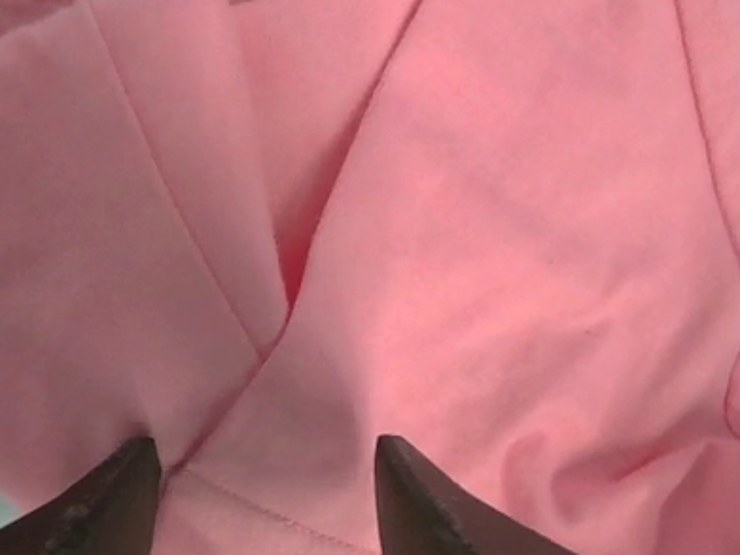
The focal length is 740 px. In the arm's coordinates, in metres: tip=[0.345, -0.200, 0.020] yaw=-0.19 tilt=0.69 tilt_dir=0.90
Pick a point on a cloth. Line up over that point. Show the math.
Cloth: at (265, 190)
Going straight down, the gripper lands at: (249, 435)
Offset right in the picture ~ 0.005 m
Offset up in the picture ~ 0.050 m
Picture right, in the arm's axes = (cos(yaw), sin(yaw)) = (cos(-0.19), sin(-0.19)) = (0.982, -0.189)
Picture up, in the arm's axes = (-sin(yaw), cos(yaw)) = (0.189, 0.982)
Move = offset right * picture right + offset up * picture up = 0.005 * (0.982, -0.189) + 0.050 * (0.189, 0.982) = (0.014, 0.048) m
Target = tip + move = (0.345, -0.200) + (0.014, 0.048) = (0.359, -0.152) m
Length of the move = sqrt(0.014**2 + 0.048**2) = 0.050 m
Already lined up (within 0.02 m)? 0.050 >= 0.02, so no
